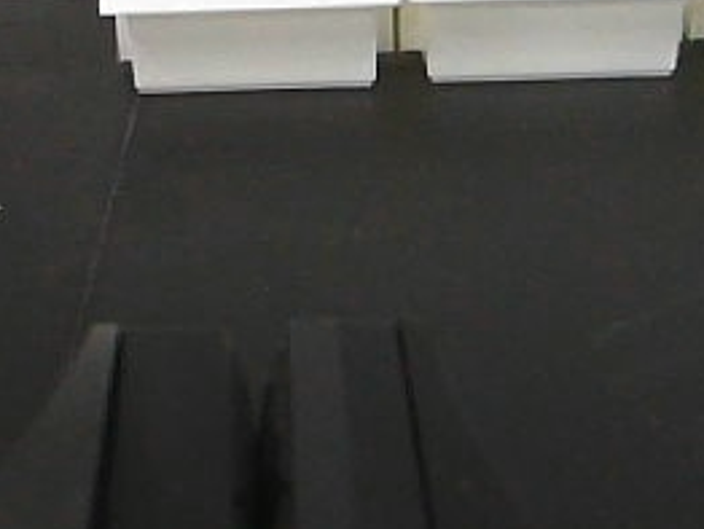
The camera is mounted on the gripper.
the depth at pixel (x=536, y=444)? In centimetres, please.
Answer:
Around 43.8 centimetres.
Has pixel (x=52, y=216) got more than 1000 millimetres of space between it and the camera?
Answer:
nope
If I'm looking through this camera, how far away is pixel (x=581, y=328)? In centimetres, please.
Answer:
Somewhere near 49.7 centimetres.
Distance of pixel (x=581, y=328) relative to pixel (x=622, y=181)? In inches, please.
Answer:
approx 4.9 inches
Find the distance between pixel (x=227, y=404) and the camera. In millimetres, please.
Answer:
Roughly 104 millimetres from the viewpoint.
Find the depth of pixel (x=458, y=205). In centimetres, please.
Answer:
About 58.2 centimetres.
